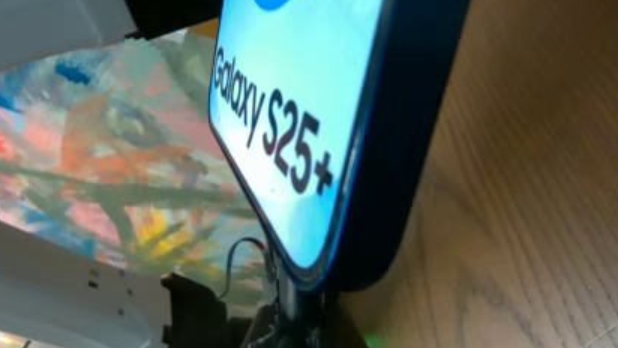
Input: How far apart are the surface at (x=435, y=194) and the surface at (x=198, y=42) in real space, point to point? No need to be exact. Write numbers in words.
Output: Twenty-five inches
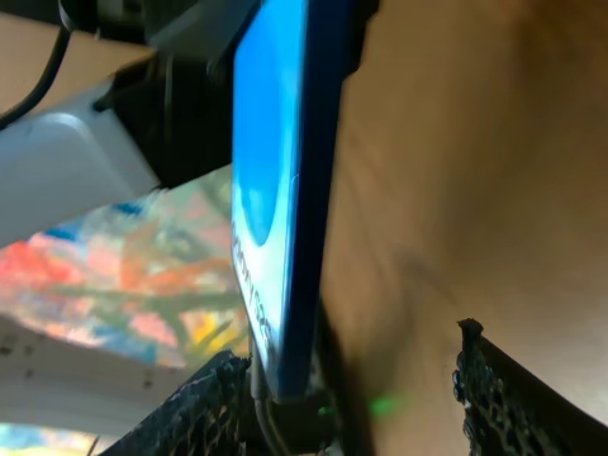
Input: How far apart are the surface at (x=247, y=276) and the surface at (x=361, y=108) in real space, point to point? No need to be exact. Write numbers in words.
Output: Seventeen inches
